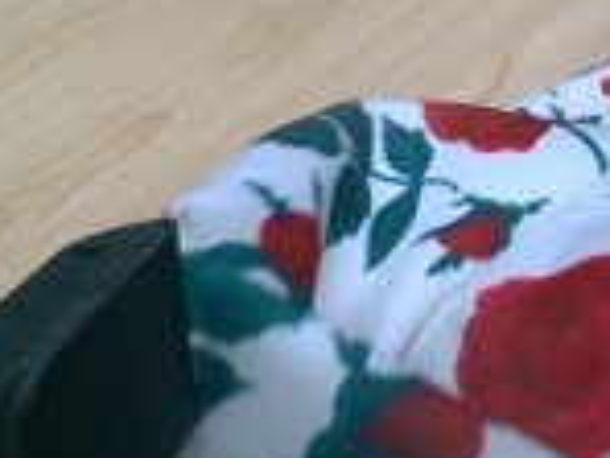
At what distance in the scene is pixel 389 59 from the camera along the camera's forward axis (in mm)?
274

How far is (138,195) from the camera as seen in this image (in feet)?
0.844

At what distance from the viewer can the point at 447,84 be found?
0.263 metres

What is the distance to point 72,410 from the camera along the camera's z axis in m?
0.077

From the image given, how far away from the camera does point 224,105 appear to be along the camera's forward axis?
273 millimetres

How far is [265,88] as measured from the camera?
27.5 cm

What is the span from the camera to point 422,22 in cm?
28.2

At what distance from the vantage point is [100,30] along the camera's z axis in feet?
0.998
